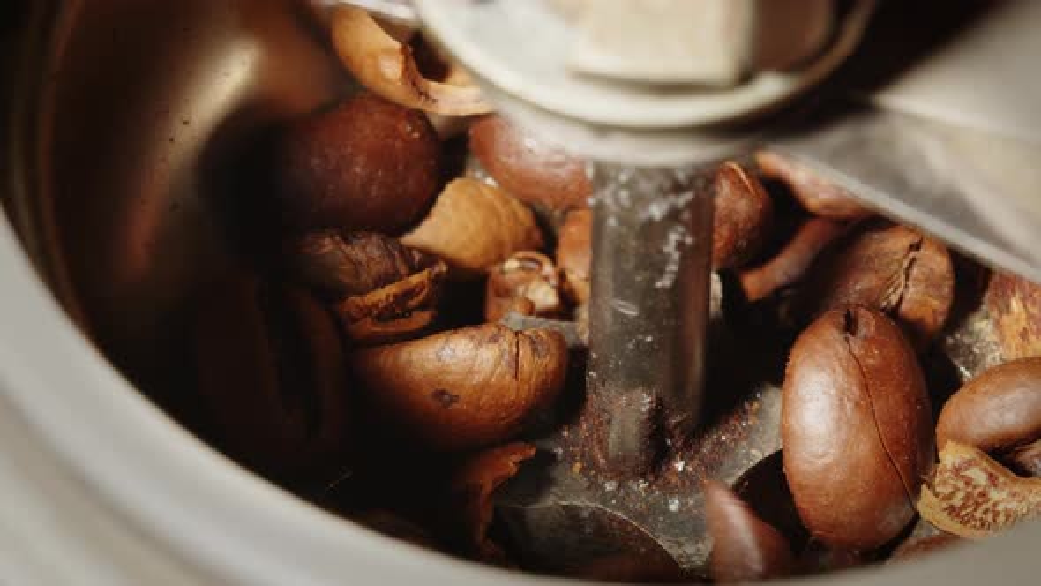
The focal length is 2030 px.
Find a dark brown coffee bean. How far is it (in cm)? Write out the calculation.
Position in the image: (854, 428)
Opposite edges: (851, 308), (858, 549)
Apparent size = sqrt((858 - 851)**2 + (549 - 308)**2) = 241 px
Real size ~ 1.1 cm
Distance from the camera = focal length * real size / apparent size = 2030 * 1.1 / 241 = 9.3 cm
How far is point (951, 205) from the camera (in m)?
0.073
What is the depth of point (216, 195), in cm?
10.4
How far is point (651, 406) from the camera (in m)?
0.095
